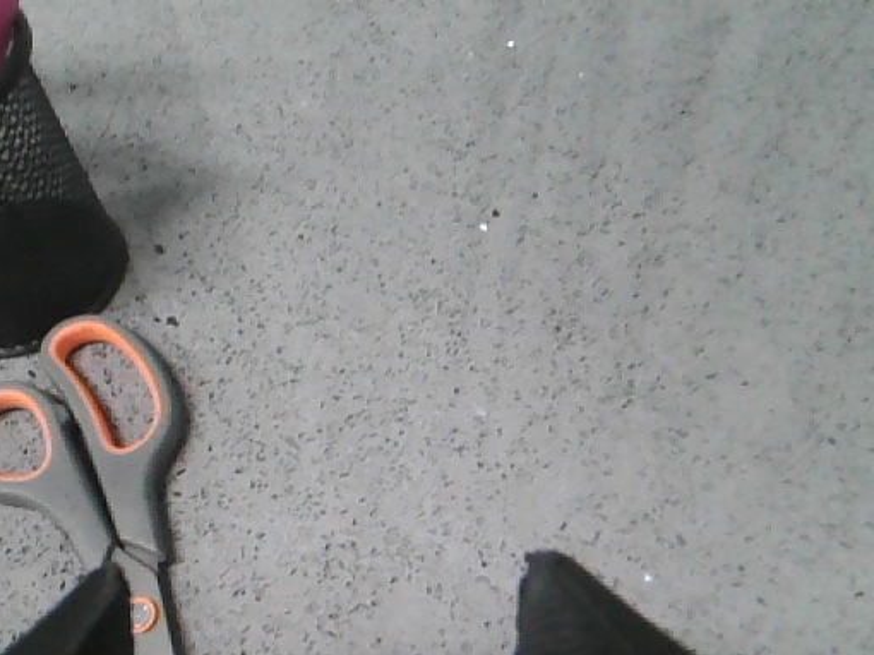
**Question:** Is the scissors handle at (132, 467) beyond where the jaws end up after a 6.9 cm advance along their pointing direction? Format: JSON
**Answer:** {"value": true}

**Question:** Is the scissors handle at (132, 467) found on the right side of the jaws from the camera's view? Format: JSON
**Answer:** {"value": false}

